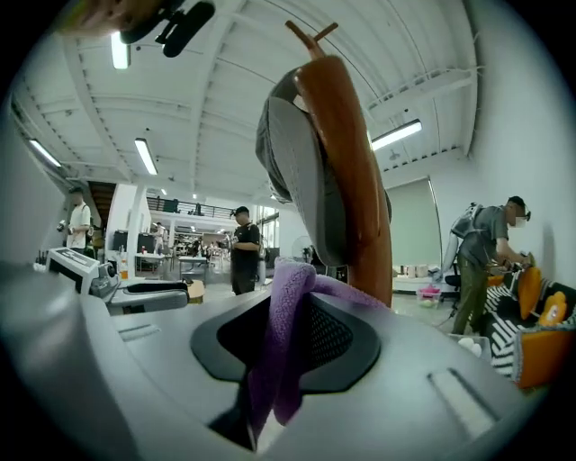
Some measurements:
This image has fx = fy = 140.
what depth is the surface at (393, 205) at The camera is 273.4 centimeters from the surface at (393, 205).
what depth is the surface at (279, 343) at The camera is 7.7 centimeters from the surface at (279, 343).
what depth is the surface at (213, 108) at The camera is 130.6 centimeters from the surface at (213, 108).
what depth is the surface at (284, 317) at The camera is 8.2 centimeters from the surface at (284, 317).
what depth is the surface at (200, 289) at The camera is 168.5 centimeters from the surface at (200, 289).
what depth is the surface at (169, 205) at The camera is 346.5 centimeters from the surface at (169, 205).
